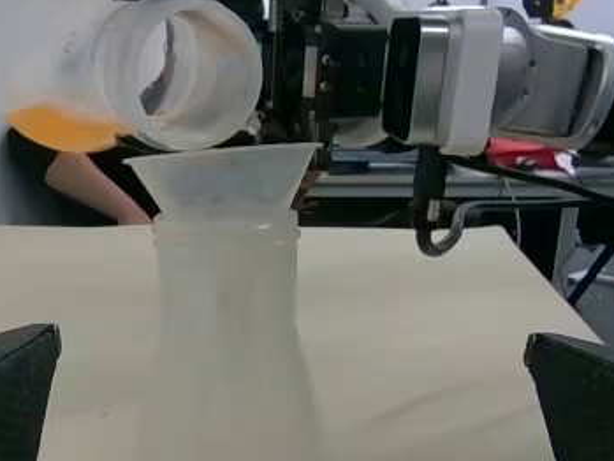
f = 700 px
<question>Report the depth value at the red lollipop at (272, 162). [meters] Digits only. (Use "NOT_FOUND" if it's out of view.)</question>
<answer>NOT_FOUND</answer>
<question>Point to the funnel, then give the depth in meters. (Use "NOT_FOUND" if it's out of view.)</question>
<answer>(224, 180), 0.191 m</answer>
<question>I want to know how far the spot at pixel (111, 69) is from the frosted white flask at (113, 43). [meters] Digits only. (Use "NOT_FOUND" if it's out of view.)</question>
<answer>0.008</answer>
